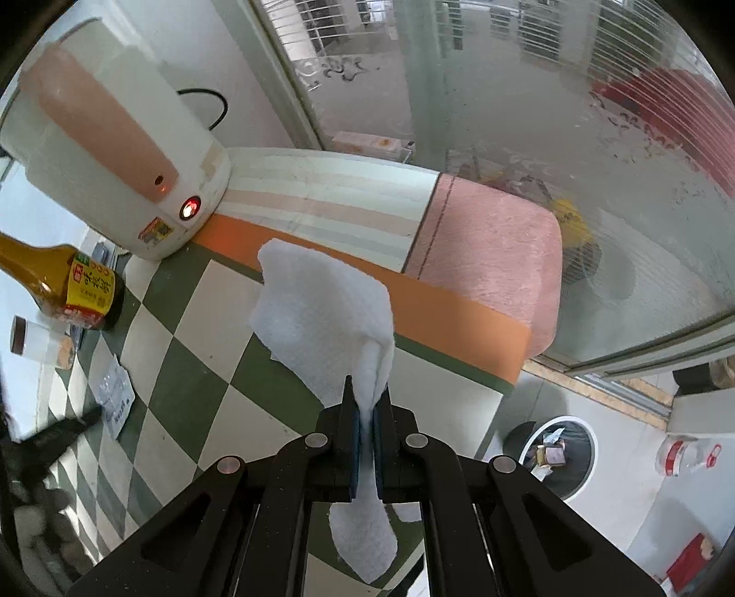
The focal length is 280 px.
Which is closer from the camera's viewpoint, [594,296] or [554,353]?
[594,296]

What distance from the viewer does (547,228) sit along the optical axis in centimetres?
14.5

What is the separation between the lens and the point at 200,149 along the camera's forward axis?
0.178m

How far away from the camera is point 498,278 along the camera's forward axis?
0.141 metres

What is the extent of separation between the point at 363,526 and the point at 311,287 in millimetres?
108

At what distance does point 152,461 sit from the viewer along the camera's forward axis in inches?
6.26

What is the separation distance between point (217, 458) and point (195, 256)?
6.13 inches

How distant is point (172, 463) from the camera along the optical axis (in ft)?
0.506

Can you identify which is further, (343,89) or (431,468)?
(343,89)

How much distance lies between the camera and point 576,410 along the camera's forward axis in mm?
718

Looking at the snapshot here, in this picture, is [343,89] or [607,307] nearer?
[343,89]

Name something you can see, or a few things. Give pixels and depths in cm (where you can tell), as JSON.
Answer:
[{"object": "white tissue", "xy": [321, 321]}, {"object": "floor bin", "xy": [556, 450], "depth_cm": 56.2}]

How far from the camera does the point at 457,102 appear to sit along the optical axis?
21.9 cm

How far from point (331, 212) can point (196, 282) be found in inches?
4.58

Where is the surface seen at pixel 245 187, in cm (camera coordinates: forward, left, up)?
(20.5, 10.0, 10.5)

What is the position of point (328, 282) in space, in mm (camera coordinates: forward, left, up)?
(121, 15, 13)

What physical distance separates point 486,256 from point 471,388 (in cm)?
7.3

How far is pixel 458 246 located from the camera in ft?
0.494
